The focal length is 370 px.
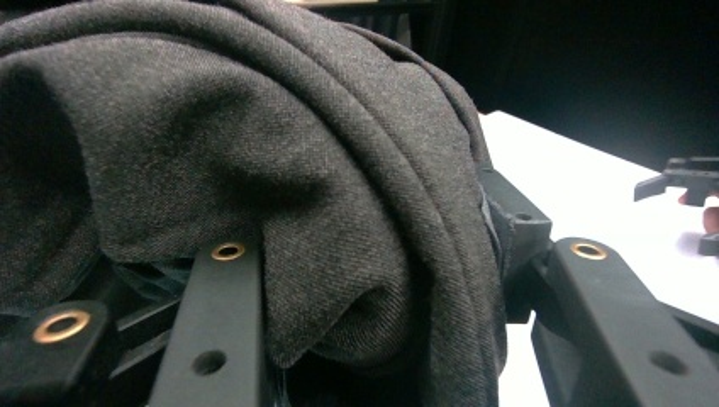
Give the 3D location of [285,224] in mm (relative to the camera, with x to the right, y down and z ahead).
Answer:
(-15, 4, 77)

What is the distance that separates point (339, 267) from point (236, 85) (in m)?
0.04

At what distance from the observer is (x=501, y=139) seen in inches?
27.10

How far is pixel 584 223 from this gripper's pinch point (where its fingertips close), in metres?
0.49

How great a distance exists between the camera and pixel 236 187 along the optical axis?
78mm

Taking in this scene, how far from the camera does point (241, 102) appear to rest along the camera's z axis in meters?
0.07

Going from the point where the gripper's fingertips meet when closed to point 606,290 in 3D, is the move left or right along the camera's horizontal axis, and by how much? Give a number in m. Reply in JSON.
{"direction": "right", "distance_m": 0.033}

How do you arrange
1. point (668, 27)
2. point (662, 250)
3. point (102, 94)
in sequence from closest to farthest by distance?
point (102, 94) → point (662, 250) → point (668, 27)

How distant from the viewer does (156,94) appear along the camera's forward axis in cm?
6.8

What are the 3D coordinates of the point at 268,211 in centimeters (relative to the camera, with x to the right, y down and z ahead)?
(-2.0, 0.2, 7.9)

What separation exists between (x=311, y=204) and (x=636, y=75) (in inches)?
55.80

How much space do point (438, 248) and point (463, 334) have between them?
0.02 m

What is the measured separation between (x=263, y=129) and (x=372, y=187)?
25 mm

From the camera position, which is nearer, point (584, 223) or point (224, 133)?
point (224, 133)

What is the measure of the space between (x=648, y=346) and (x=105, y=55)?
0.10 m

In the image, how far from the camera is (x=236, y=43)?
0.239ft

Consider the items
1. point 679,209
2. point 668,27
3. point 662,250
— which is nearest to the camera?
point 662,250

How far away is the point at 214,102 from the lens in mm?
72

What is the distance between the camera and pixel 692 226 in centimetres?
50.2

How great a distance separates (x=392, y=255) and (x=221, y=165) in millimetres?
40

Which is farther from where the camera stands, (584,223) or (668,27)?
(668,27)

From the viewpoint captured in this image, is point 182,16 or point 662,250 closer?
point 182,16

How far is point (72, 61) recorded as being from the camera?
69mm

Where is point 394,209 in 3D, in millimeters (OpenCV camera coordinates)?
(7, 1, 76)

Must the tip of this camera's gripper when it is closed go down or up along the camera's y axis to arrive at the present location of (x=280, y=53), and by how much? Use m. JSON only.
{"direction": "up", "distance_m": 0.032}

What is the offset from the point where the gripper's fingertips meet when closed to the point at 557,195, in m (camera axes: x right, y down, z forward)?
(0.288, -0.014, 0.442)

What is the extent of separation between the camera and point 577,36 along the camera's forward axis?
1.23 metres
